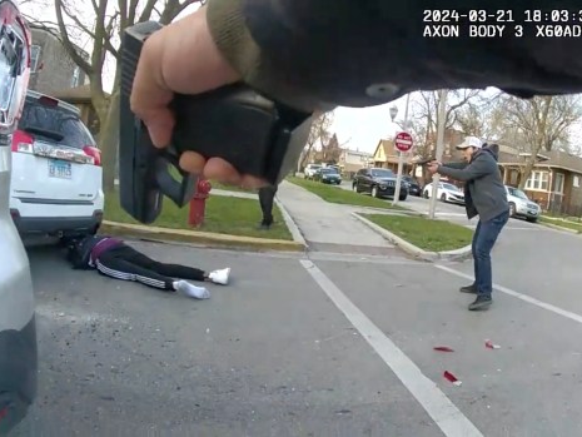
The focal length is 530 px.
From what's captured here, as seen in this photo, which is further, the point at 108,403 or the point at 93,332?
the point at 93,332

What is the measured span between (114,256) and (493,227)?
12.9 feet

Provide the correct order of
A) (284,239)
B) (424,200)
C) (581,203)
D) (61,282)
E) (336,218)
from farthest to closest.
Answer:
(581,203)
(424,200)
(336,218)
(284,239)
(61,282)

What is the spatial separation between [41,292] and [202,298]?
131cm

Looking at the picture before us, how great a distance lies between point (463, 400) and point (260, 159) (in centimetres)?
253

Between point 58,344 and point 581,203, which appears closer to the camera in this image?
point 58,344

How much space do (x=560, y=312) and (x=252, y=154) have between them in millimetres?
5477

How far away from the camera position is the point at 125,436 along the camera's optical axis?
2.52m

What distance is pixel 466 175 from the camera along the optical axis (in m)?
5.62

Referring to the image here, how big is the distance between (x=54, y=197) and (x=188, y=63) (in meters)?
4.57

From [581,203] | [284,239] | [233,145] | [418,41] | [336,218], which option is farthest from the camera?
[581,203]

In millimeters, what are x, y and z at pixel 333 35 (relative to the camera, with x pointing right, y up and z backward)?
(73, 313, -905)

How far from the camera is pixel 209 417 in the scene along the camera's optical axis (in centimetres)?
273

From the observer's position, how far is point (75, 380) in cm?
302

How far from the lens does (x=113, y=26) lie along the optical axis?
14.1 m

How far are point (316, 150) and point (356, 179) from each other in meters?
41.5

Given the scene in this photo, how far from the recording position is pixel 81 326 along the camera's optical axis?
384cm

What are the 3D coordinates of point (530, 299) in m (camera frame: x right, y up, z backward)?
(2.84, -0.97, -6.16)

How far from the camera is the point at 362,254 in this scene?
8483mm

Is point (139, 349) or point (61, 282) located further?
point (61, 282)

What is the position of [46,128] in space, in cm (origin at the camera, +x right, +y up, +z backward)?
(-231, 85, -515)

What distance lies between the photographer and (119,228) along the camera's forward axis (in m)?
7.45

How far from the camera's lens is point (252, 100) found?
1.14m
